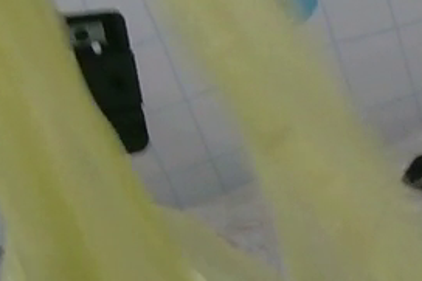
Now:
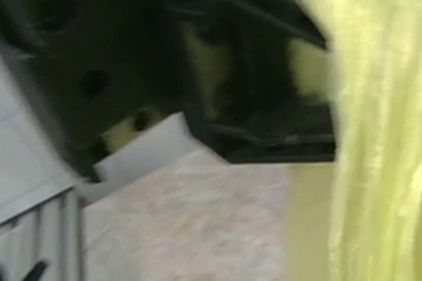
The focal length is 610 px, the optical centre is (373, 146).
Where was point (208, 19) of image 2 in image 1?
moved
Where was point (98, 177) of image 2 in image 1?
moved
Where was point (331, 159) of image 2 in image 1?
moved
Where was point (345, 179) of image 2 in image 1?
moved
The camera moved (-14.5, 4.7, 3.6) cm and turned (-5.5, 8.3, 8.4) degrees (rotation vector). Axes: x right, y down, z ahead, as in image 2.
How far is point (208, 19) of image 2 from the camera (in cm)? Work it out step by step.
In image 1: it moved, so can't triangulate
Depth by eye ≈ 12.4 cm
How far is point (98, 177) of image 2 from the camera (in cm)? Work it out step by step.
In image 1: it moved, so can't triangulate
Depth by eye ≈ 15.1 cm
